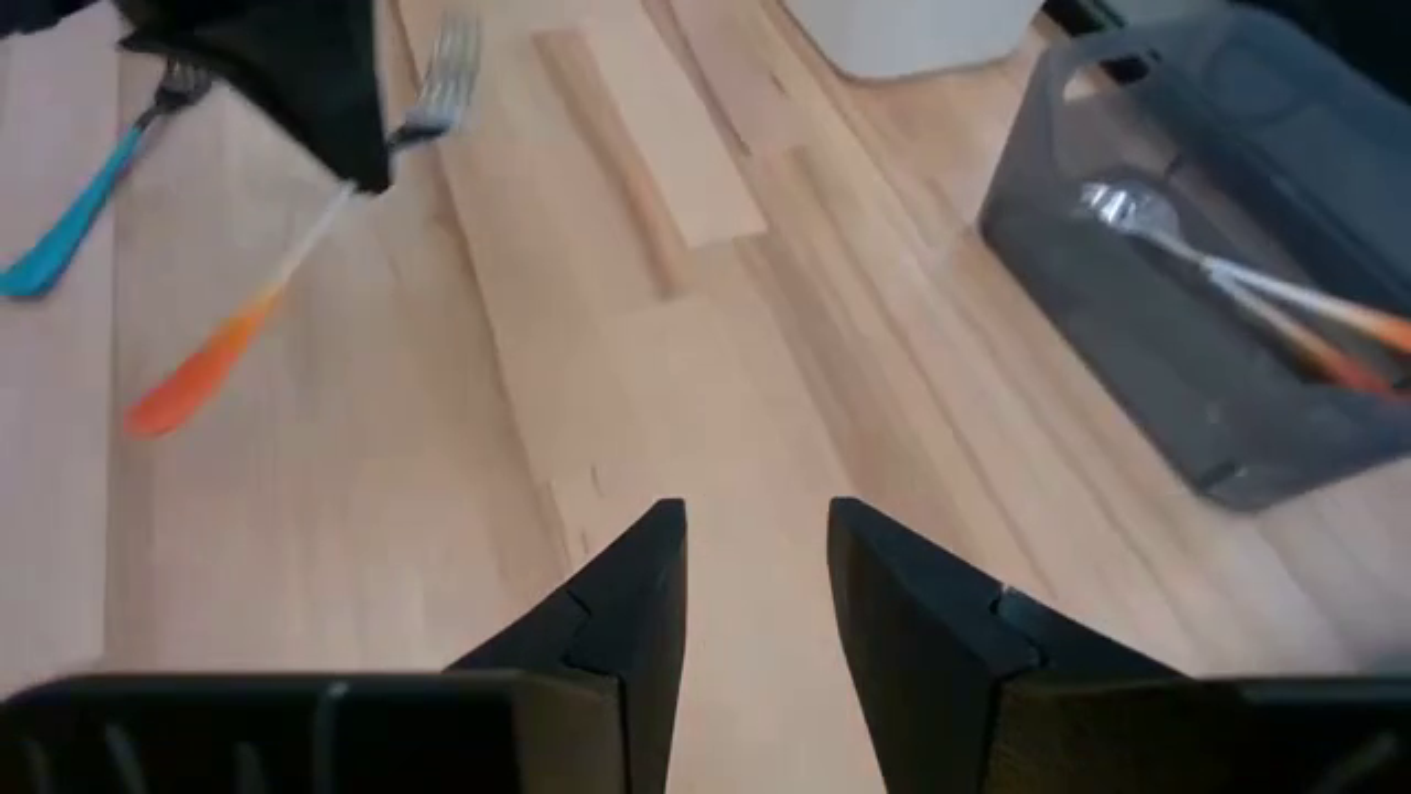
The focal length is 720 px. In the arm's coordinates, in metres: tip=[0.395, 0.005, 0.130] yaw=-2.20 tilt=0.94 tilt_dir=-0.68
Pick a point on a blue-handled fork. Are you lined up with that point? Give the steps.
Blue-handled fork: pixel (71, 228)
Spot straight below the gripper: (701, 702)
Error right in the image: about -0.266 m
Error up in the image: about 0.177 m
Image right, in the arm's axes = (cos(yaw), sin(yaw)) = (cos(-2.20), sin(-2.20)) = (-0.589, -0.808)
Image up, in the arm's axes = (-sin(yaw), cos(yaw)) = (0.808, -0.589)
Move = error right * image right + error up * image up = -0.266 * (-0.589, -0.808) + 0.177 * (0.808, -0.589) = (0.300, 0.111) m
Goal = tip + move = (0.395, 0.005) + (0.300, 0.111) = (0.695, 0.116) m
Length of the move = sqrt(0.300^2 + 0.111^2) = 0.320 m
Lined up (within 0.02 m)? 0.320 >= 0.02, so no
